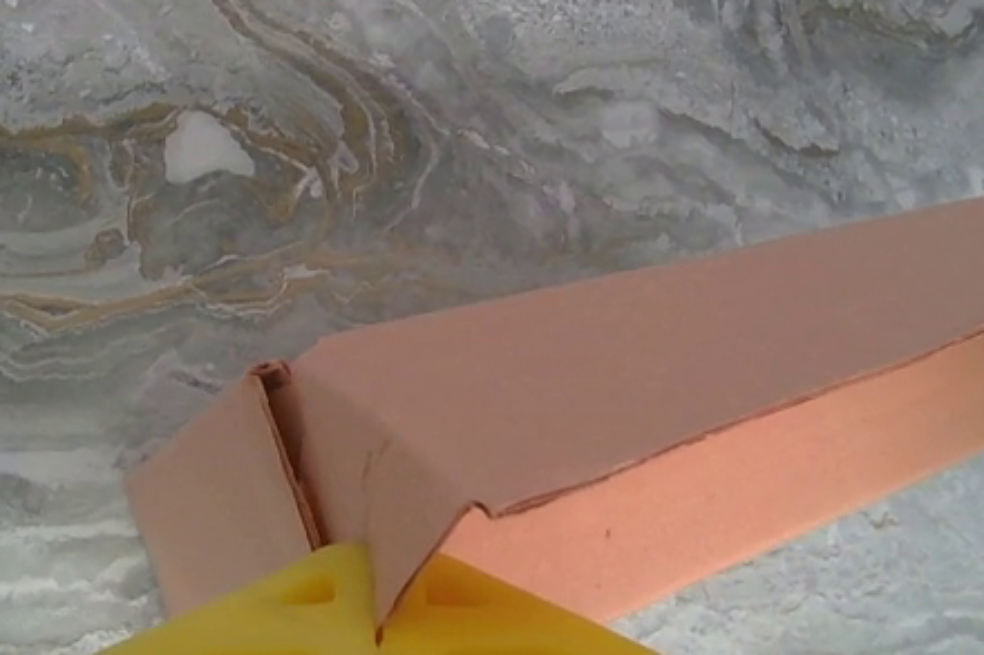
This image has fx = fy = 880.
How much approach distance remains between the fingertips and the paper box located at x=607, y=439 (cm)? around 0.5 centimeters
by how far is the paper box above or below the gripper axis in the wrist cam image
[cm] 1.7 centimeters up
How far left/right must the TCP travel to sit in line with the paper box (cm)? 2.4 centimeters to the right
